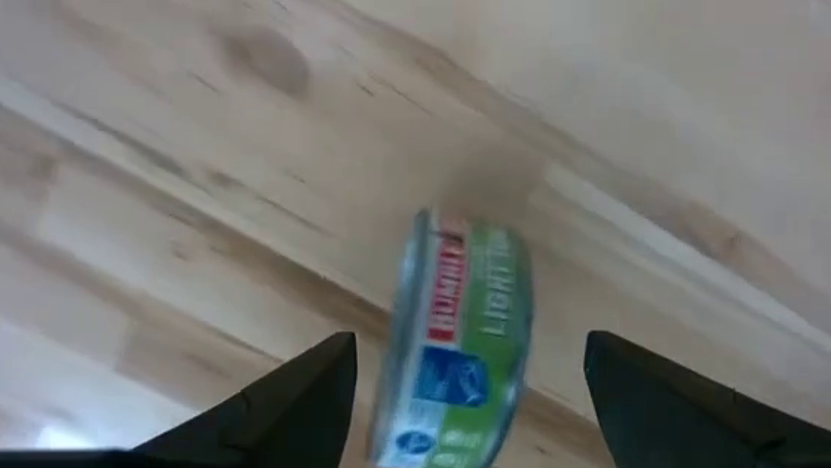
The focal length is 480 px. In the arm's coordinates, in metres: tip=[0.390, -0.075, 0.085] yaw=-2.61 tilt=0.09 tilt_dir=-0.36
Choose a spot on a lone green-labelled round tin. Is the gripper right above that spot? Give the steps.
Lone green-labelled round tin: at (457, 352)
Going straight down, the gripper lands at: (476, 325)
Gap right in the picture ≈ -0.005 m
Gap up in the picture ≈ -0.006 m
Picture right, in the arm's axes = (cos(yaw), sin(yaw)) = (cos(-2.61), sin(-2.61)) = (-0.862, -0.507)
Picture up, in the arm's axes = (-sin(yaw), cos(yaw)) = (0.507, -0.862)
Move = gap right × picture right + gap up × picture up = -0.005 × (-0.862, -0.507) + (-0.006) × (0.507, -0.862) = (0.001, 0.008) m
Goal = tip + move = (0.390, -0.075) + (0.001, 0.008) = (0.391, -0.067) m
Length of the move = √(0.001² + 0.008²) = 0.008 m
Lined up (within 0.02 m)? 0.008 < 0.02, so yes
